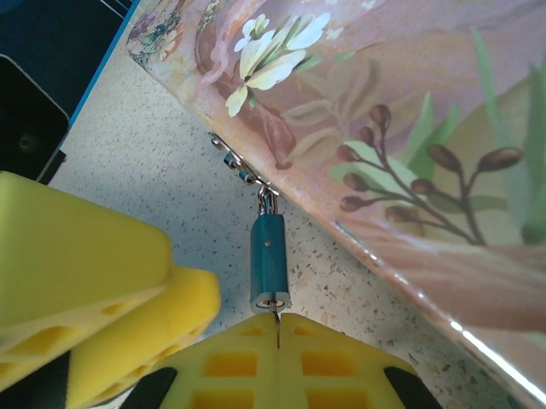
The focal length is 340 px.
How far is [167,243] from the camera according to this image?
0.276 ft

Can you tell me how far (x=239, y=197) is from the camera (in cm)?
20.5

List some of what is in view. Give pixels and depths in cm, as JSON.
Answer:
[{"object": "key", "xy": [277, 319], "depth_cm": 8.7}, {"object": "padlock", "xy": [269, 256], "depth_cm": 9.5}]

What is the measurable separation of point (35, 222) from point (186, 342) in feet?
0.245

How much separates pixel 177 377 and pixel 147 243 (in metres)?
0.032

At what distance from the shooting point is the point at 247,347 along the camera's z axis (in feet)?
0.237

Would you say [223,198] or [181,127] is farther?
[181,127]

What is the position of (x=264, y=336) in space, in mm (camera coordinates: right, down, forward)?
(-2, 30, 77)

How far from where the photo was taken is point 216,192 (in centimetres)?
22.2

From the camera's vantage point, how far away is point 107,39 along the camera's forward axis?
603 millimetres

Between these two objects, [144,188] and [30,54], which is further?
[30,54]

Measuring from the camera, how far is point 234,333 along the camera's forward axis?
0.078m

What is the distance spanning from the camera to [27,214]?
0.215 feet

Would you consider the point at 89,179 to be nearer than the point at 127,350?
No

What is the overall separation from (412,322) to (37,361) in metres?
0.112

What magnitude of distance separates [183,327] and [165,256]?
0.144ft

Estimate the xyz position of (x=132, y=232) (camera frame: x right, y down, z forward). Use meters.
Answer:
(-0.033, 0.006, 0.079)

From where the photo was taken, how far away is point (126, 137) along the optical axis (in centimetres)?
35.8
